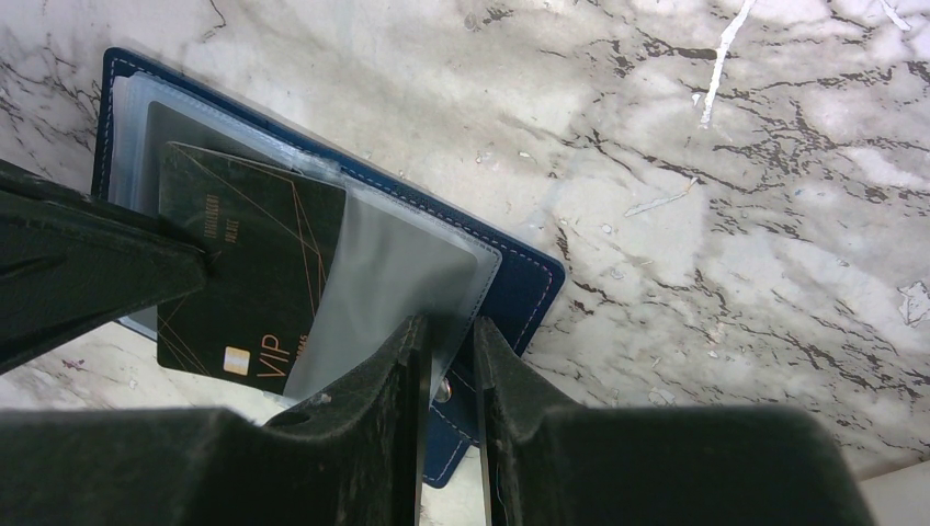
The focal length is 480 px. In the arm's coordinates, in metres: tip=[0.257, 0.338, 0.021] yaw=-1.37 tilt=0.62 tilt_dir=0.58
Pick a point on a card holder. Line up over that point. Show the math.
Card holder: at (524, 284)
Where the gripper would land: (453, 322)
Gap right in the picture ≈ 0.022 m
Gap up in the picture ≈ 0.014 m
Picture right, in the arm's axes = (cos(yaw), sin(yaw)) = (cos(-1.37), sin(-1.37)) = (0.199, -0.980)
Picture up, in the arm's axes = (-sin(yaw), cos(yaw)) = (0.980, 0.199)
Move = gap right · picture right + gap up · picture up = 0.022 · (0.199, -0.980) + 0.014 · (0.980, 0.199) = (0.018, -0.019) m
Goal = tip + move = (0.257, 0.338) + (0.018, -0.019) = (0.275, 0.319) m
Length of the move = √(0.018² + (-0.019)²) = 0.026 m
Lined up before moving (within 0.02 m)? 0.026 ≥ 0.02, so no
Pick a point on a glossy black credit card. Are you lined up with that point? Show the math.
Glossy black credit card: at (260, 214)
Where the gripper would land: (453, 322)
Gap right in the picture ≈ -0.058 m
Gap up in the picture ≈ 0.034 m
Picture right, in the arm's axes = (cos(yaw), sin(yaw)) = (cos(-1.37), sin(-1.37)) = (0.199, -0.980)
Picture up, in the arm's axes = (-sin(yaw), cos(yaw)) = (0.980, 0.199)
Move = gap right · picture right + gap up · picture up = -0.058 · (0.199, -0.980) + 0.034 · (0.980, 0.199) = (0.022, 0.064) m
Goal = tip + move = (0.257, 0.338) + (0.022, 0.064) = (0.279, 0.402) m
Length of the move = √(0.022² + 0.064²) = 0.068 m
Lined up (within 0.02 m)? 0.068 ≥ 0.02, so no
